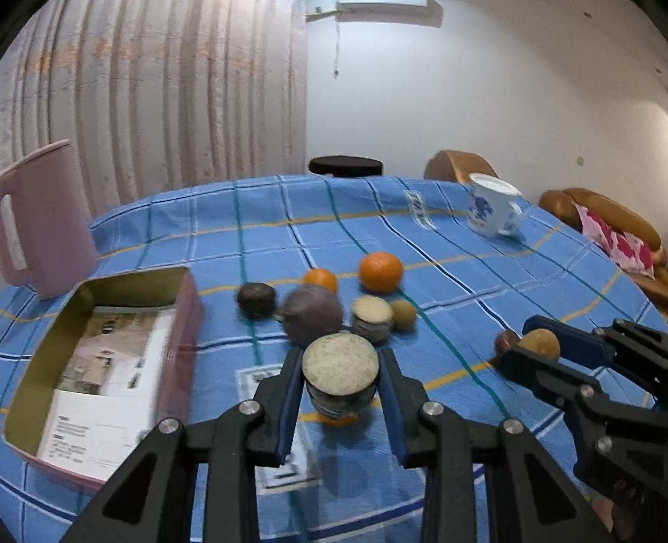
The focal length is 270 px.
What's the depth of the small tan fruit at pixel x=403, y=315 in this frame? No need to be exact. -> Approximately 22 cm.
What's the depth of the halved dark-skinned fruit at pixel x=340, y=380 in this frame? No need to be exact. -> Approximately 10 cm.
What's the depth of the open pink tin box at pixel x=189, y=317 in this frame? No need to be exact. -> Approximately 19 cm.
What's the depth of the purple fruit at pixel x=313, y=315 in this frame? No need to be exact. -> Approximately 19 cm.
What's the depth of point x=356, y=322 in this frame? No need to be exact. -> Approximately 21 cm.
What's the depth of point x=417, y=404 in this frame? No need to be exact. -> Approximately 8 cm.
